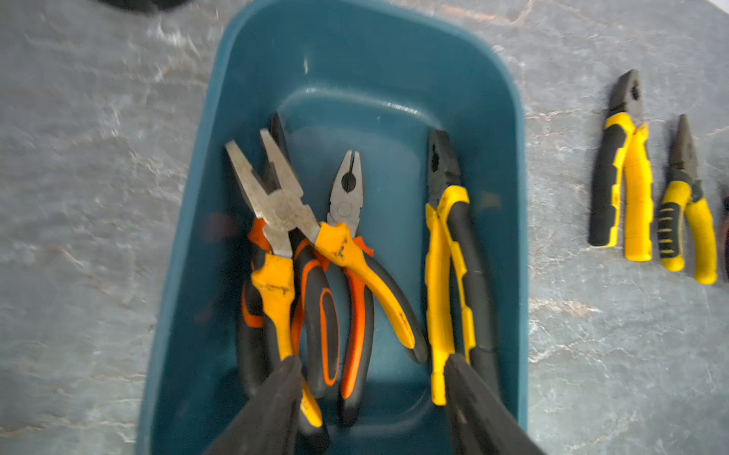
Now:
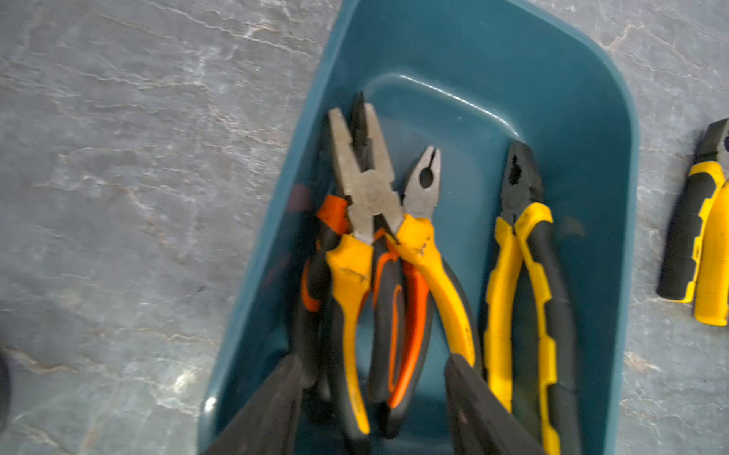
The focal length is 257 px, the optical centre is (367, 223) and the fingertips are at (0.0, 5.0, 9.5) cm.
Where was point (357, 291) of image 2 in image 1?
[283, 303]
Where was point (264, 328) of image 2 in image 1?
[210, 353]
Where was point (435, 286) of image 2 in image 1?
[366, 281]
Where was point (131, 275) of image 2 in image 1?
[79, 329]
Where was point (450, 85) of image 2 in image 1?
[363, 89]
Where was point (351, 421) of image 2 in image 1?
[301, 419]
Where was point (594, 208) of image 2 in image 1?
[497, 182]
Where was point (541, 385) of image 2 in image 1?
[465, 350]
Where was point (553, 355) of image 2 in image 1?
[471, 322]
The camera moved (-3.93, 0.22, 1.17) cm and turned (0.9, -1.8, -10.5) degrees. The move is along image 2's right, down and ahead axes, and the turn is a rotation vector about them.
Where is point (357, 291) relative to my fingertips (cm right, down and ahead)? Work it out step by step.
Match in image 1: (283, 303)
Lens distortion: small
Corrected for the turn = (283, 303) rotated by (-0.9, 1.8, 10.5) degrees = (278, 291)
Parallax in x = 278 - 357 = -79 px
Pixels from centre = 278 - 367 = -89 px
Depth = (focal length * move right - pixels from centre * move ahead) / parallax = (257 * (-3.93) - (-89) * 1.17) / (-79) = (-1010.01 - (-104.13)) / (-79) = -905.88 / (-79) = 11.5 cm
Right of the camera ~ -0.4 cm
Down from the camera ~ 2.9 cm
Offset = (right, down, depth) - fingertips = (-0.4, 2.9, 11.5) - (0.0, 5.0, 9.5) = (-0.4, -2.1, 2.0) cm
Would the fingertips close on that exact spot? no
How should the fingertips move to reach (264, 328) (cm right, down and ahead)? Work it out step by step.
Match in image 1: (210, 353)
Lens distortion: small
Corrected for the turn = (210, 353) rotated by (-0.9, 1.8, 10.5) degrees = (199, 326)
Parallax in x = 199 - 264 = -65 px
Pixels from centre = 199 - 367 = -168 px
Depth = (focal length * move right - pixels from centre * move ahead) / parallax = (257 * (-3.93) - (-168) * 1.17) / (-65) = (-1010.01 - (-196.56)) / (-65) = -813.45 / (-65) = 12.5 cm
Right of the camera ~ -5.0 cm
Down from the camera ~ 4.8 cm
Offset = (right, down, depth) - fingertips = (-5.0, 4.8, 12.5) - (0.0, 5.0, 9.5) = (-5.0, -0.2, 3.0) cm
Would the fingertips close on that exact spot? no
